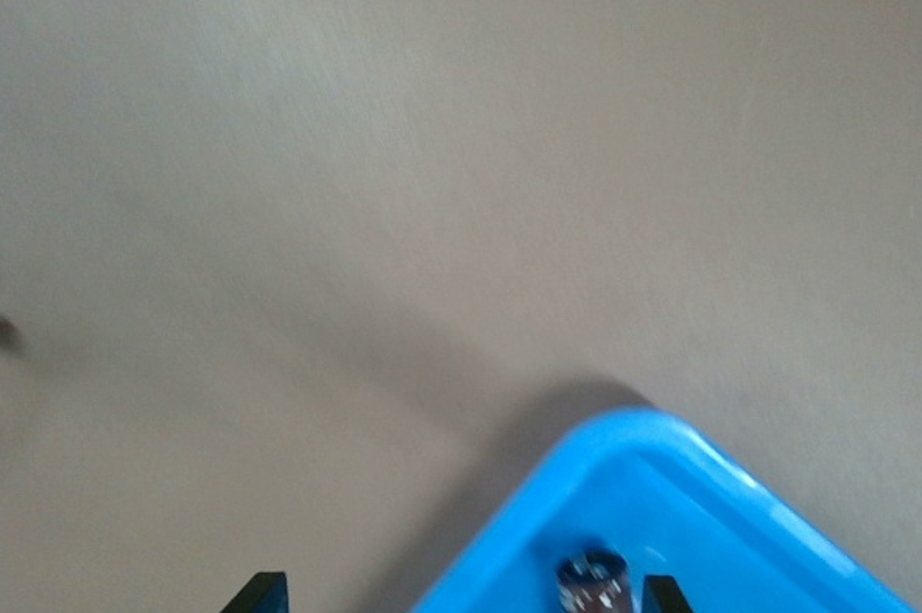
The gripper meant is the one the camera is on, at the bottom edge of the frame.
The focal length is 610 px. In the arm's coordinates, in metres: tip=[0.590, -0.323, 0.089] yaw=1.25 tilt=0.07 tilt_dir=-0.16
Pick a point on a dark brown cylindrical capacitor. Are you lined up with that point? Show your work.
Dark brown cylindrical capacitor: at (594, 579)
Spot straight below the gripper: (476, 490)
Error right in the image ≈ 0.047 m
Error up in the image ≈ -0.030 m
Image right, in the arm's axes = (cos(yaw), sin(yaw)) = (cos(1.25), sin(1.25)) = (0.315, 0.949)
Image up, in the arm's axes = (-sin(yaw), cos(yaw)) = (-0.949, 0.315)
Move = error right × image right + error up × image up = 0.047 × (0.315, 0.949) + (-0.030) × (-0.949, 0.315) = (0.043, 0.035) m
Goal = tip + move = (0.590, -0.323) + (0.043, 0.035) = (0.633, -0.288) m
Length of the move = √(0.043² + 0.035²) = 0.055 m
Lined up (within 0.02 m)? 0.055 ≥ 0.02, so no
